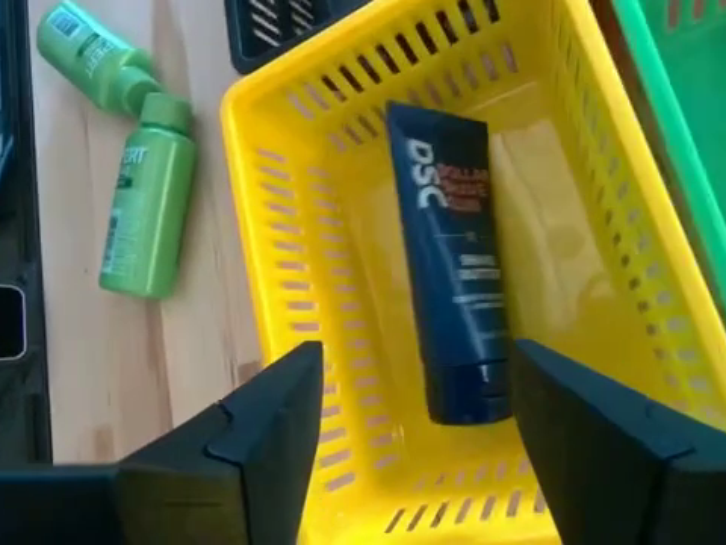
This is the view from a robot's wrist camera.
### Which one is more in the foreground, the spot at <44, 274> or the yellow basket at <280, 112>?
The nearer one is the yellow basket at <280, 112>.

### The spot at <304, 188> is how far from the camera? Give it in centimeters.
18.3 centimeters.

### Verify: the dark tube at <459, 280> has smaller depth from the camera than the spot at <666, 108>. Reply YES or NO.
NO

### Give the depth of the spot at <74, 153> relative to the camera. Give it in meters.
It's about 0.298 meters away.

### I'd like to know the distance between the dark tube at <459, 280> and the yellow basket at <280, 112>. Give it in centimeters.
Looks like 8.6 centimeters.

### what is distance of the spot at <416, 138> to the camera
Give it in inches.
The spot at <416, 138> sits about 6.2 inches away.

